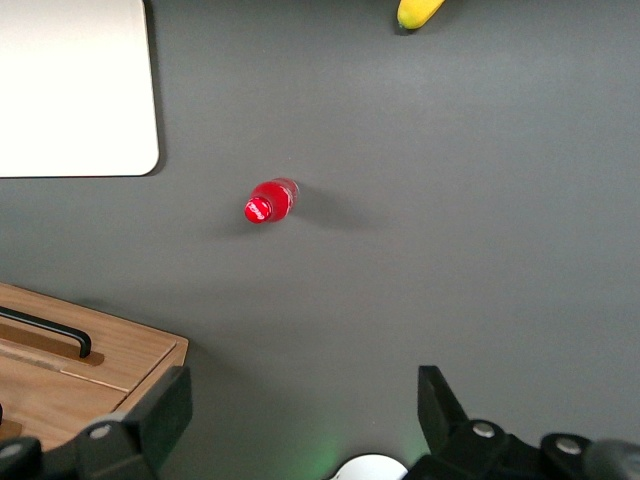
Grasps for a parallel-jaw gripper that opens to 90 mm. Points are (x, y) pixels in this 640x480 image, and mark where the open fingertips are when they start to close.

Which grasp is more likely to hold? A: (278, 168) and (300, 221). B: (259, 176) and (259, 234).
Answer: B

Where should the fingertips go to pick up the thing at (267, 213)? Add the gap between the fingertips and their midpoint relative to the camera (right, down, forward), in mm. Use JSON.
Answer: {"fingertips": [[255, 180], [280, 232]], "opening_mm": 68, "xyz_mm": [-66, -40, 455]}

